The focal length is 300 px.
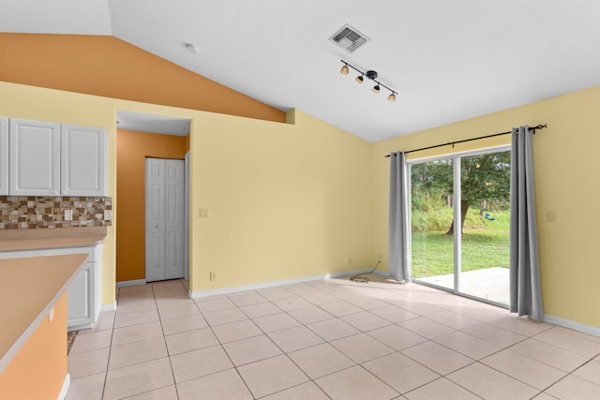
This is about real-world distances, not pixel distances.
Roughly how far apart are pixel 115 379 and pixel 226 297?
1985 millimetres

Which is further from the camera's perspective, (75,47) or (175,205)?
(175,205)

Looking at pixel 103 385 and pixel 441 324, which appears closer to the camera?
pixel 103 385

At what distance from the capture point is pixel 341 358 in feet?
8.48

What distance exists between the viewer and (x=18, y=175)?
3.06m

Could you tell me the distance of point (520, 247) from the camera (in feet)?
11.3

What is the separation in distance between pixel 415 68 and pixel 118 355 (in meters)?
4.11

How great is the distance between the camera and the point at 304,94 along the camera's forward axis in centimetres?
455

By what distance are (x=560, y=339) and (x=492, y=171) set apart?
205cm

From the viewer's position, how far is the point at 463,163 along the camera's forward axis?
4383 millimetres

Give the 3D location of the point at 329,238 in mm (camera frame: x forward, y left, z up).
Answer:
(5355, -522, -679)

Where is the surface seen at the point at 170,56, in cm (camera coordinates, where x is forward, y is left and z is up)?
(430, 184, 203)

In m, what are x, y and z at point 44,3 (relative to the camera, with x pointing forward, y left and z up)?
(3.29, 2.77, 2.13)

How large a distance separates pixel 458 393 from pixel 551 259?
2.24 meters

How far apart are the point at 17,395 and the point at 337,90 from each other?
4.16 meters

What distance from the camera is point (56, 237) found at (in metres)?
3.35

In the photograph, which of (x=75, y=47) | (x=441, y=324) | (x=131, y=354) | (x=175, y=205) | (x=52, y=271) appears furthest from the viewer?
(x=175, y=205)

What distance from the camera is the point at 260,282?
4.67m

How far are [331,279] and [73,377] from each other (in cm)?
374

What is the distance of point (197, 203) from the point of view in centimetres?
420

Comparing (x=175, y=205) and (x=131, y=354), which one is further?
(x=175, y=205)

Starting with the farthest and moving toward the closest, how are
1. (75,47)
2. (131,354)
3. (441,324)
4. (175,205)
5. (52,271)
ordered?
1. (175,205)
2. (75,47)
3. (441,324)
4. (131,354)
5. (52,271)

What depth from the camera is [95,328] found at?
3170mm
